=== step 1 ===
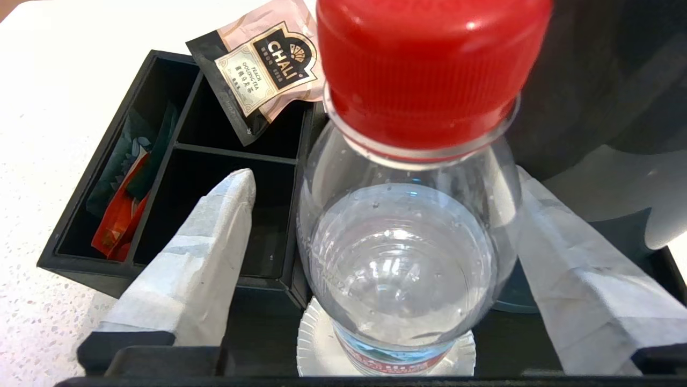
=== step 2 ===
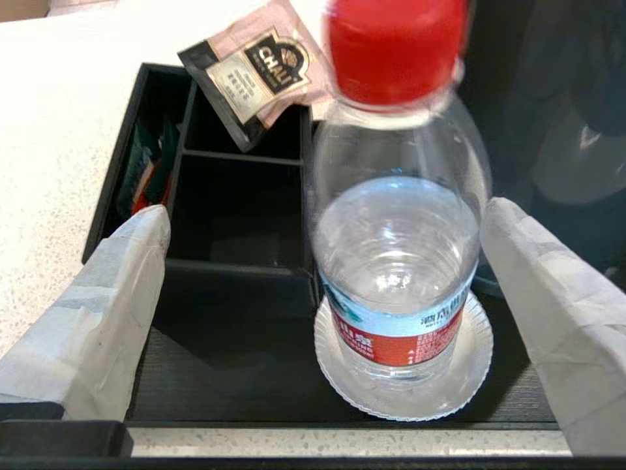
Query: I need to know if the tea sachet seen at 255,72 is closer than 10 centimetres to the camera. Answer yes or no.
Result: No.
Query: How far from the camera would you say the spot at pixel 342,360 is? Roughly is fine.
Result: 26 centimetres.
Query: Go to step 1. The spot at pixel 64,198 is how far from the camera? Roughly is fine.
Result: 33 centimetres.
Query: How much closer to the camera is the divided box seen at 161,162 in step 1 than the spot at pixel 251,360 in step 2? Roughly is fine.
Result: 4 centimetres.
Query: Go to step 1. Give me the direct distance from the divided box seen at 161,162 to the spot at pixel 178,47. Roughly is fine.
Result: 29 centimetres.
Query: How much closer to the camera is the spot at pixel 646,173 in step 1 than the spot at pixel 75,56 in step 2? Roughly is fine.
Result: 40 centimetres.
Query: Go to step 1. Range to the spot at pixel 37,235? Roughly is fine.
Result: 31 centimetres.
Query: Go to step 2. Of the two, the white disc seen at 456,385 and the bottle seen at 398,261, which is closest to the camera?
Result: The bottle.
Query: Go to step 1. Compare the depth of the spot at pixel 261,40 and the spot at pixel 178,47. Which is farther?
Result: The spot at pixel 178,47.
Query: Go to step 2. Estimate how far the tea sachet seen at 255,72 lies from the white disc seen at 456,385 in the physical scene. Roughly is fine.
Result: 25 centimetres.
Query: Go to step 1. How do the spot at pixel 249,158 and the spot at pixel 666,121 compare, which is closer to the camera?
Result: The spot at pixel 666,121.
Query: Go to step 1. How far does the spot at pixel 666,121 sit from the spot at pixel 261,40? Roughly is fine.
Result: 25 centimetres.
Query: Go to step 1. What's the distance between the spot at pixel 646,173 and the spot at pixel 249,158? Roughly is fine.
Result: 20 centimetres.
